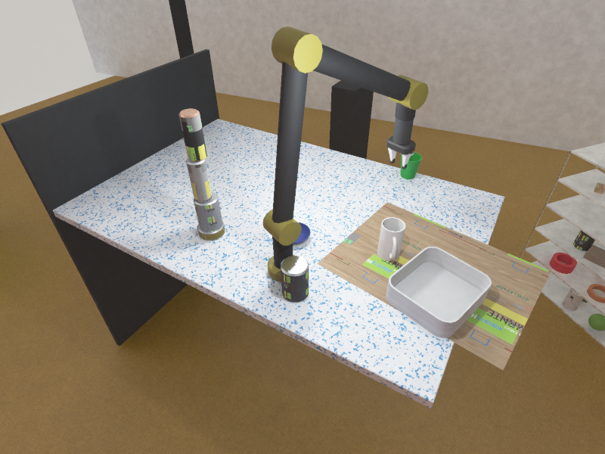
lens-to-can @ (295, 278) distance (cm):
99
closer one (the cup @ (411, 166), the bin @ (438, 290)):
bin
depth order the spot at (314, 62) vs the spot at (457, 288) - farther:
spot at (457, 288)
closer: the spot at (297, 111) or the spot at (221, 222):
spot at (297, 111)
